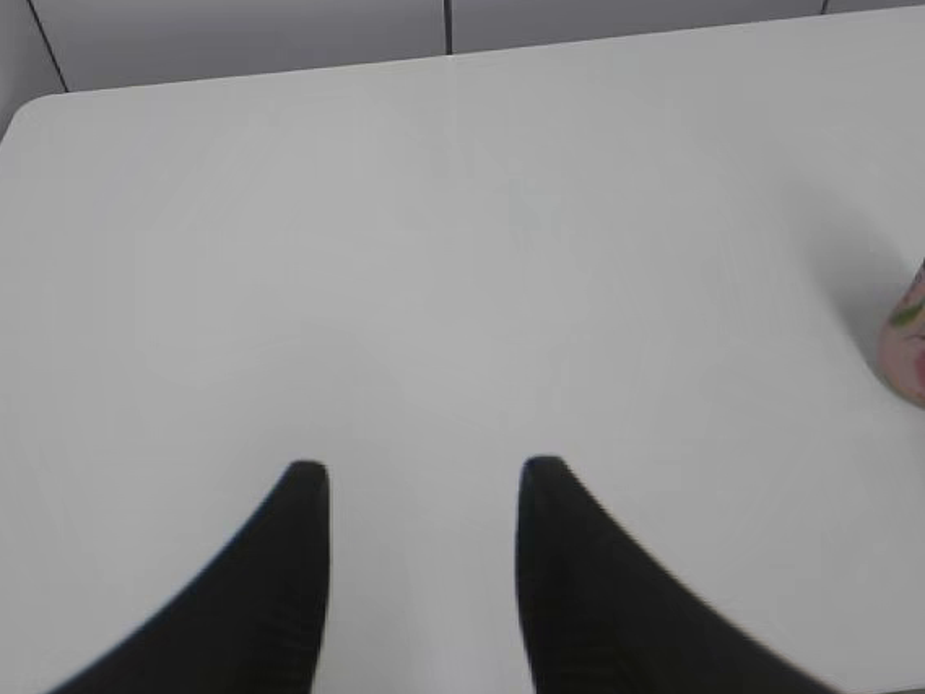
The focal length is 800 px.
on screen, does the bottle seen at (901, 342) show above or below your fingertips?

above

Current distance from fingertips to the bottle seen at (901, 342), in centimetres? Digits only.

39.0

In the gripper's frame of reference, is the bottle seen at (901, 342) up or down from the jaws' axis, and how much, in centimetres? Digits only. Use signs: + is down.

10.2

